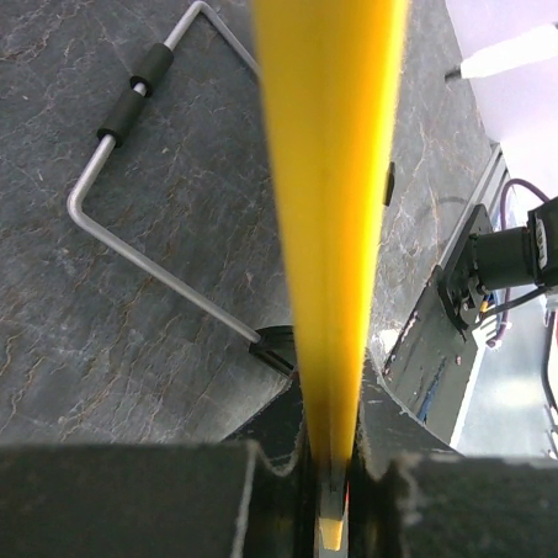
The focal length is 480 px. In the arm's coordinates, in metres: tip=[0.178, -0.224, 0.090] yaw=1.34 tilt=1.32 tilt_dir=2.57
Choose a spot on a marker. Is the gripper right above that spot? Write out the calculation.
Marker: at (545, 42)
Going straight down, the gripper lands at: (159, 381)
Offset right in the image ≈ 0.045 m
Offset up in the image ≈ 0.118 m
Image right, in the arm's axes = (cos(yaw), sin(yaw)) = (cos(1.34), sin(1.34)) = (0.229, 0.973)
Image up, in the arm's axes = (-sin(yaw), cos(yaw)) = (-0.973, 0.229)
Move = offset right × image right + offset up × image up = 0.045 × (0.229, 0.973) + 0.118 × (-0.973, 0.229) = (-0.105, 0.071) m
Goal = tip + move = (0.178, -0.224) + (-0.105, 0.071) = (0.073, -0.153) m
Length of the move = √((-0.105)² + 0.071²) = 0.127 m
Lined up (within 0.02 m)? 0.127 ≥ 0.02, so no
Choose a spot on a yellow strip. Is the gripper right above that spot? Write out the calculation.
Yellow strip: at (328, 54)
Going straight down, the gripper lands at: (159, 381)
Offset right in the image ≈ -0.095 m (measured parallel to the ground, though from here the point appears right of the landing spot)
Offset up in the image ≈ 0.004 m
Image right, in the arm's axes = (cos(yaw), sin(yaw)) = (cos(1.34), sin(1.34)) = (0.229, 0.973)
Image up, in the arm's axes = (-sin(yaw), cos(yaw)) = (-0.973, 0.229)
Move = offset right × image right + offset up × image up = -0.095 × (0.229, 0.973) + 0.004 × (-0.973, 0.229) = (-0.026, -0.092) m
Goal = tip + move = (0.178, -0.224) + (-0.026, -0.092) = (0.152, -0.316) m
Length of the move = √((-0.026)² + (-0.092)²) = 0.096 m
Lined up (within 0.02 m)? 0.096 ≥ 0.02, so no
